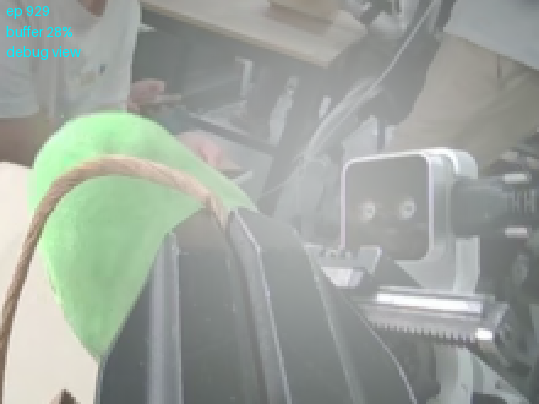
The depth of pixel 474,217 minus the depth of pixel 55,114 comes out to -64.0 centimetres.
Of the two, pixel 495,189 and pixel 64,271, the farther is pixel 495,189.
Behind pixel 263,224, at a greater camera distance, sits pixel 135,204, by 3.6 centimetres.
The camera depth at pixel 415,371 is 23.5 centimetres.
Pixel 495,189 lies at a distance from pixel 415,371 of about 6.8 centimetres.
